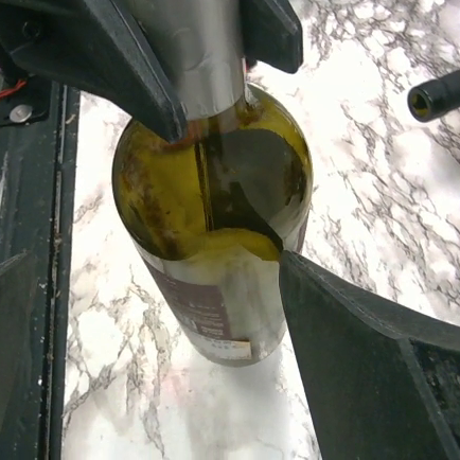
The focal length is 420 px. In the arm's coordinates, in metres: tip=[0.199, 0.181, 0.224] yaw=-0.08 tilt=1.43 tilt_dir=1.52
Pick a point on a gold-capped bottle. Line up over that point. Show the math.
Gold-capped bottle: at (212, 205)
Where the gripper would land: (155, 263)
Offset right in the picture ≈ 0.025 m
Offset up in the picture ≈ 0.004 m
Picture right, in the arm's axes = (cos(yaw), sin(yaw)) = (cos(-0.08), sin(-0.08)) = (0.997, -0.080)
Picture up, in the arm's axes = (-sin(yaw), cos(yaw)) = (0.080, 0.997)
Move = offset right * picture right + offset up * picture up = 0.025 * (0.997, -0.080) + 0.004 * (0.080, 0.997) = (0.025, 0.002) m
Target = tip + move = (0.199, 0.181) + (0.025, 0.002) = (0.224, 0.183) m
Length of the move = sqrt(0.025^2 + 0.002^2) = 0.025 m
Lined up before moving (within 0.02 m)? 0.025 >= 0.02, so no
